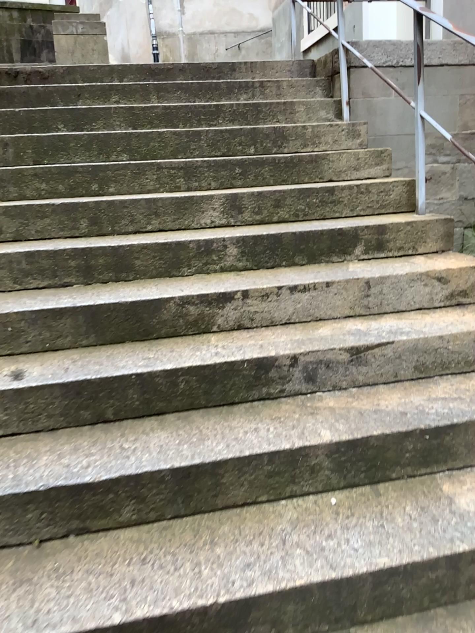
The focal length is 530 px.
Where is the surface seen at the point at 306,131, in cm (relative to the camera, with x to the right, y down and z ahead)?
(44, -112, 332)

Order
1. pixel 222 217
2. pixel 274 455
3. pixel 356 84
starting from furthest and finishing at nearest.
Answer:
pixel 356 84, pixel 222 217, pixel 274 455

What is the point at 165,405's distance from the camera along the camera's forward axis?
68.8 inches

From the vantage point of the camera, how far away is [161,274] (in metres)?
2.25

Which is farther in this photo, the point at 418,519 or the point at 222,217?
the point at 222,217

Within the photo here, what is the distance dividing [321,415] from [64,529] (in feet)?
2.72

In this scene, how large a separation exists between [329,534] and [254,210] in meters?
1.66

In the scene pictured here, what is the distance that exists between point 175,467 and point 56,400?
0.48 m

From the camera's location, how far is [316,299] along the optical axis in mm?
2115

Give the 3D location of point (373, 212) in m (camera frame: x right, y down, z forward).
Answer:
(0.73, -0.51, 2.81)

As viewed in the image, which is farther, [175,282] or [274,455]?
[175,282]

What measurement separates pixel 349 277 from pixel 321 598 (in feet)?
3.97

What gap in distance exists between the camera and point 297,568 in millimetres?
1290

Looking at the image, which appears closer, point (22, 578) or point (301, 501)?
point (22, 578)

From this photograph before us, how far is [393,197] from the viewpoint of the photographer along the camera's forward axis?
2.82 meters

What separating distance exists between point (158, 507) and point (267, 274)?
1.02m

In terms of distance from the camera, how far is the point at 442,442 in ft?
5.34

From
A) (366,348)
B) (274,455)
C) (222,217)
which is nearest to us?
(274,455)

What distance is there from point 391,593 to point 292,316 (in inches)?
41.0

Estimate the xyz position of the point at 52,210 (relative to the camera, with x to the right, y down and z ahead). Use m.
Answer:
(-0.86, -0.46, 2.47)

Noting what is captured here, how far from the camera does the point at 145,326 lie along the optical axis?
1.99 meters

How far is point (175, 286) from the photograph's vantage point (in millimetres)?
2084

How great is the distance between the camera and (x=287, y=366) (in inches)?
71.3
